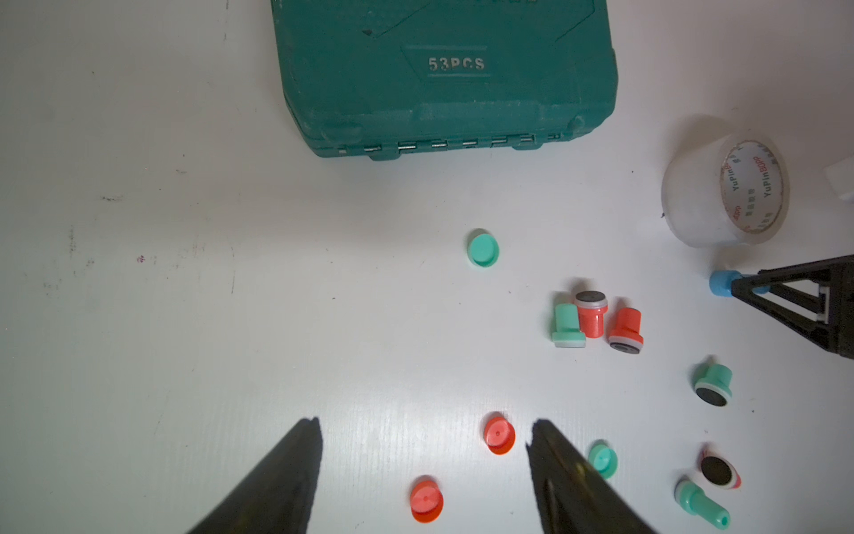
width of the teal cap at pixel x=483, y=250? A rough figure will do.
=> 3 centimetres.
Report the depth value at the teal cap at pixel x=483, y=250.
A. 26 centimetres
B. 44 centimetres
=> A
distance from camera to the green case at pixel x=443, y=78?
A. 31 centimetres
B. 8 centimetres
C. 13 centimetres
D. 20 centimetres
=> D
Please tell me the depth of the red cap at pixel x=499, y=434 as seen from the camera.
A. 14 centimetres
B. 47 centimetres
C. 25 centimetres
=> C
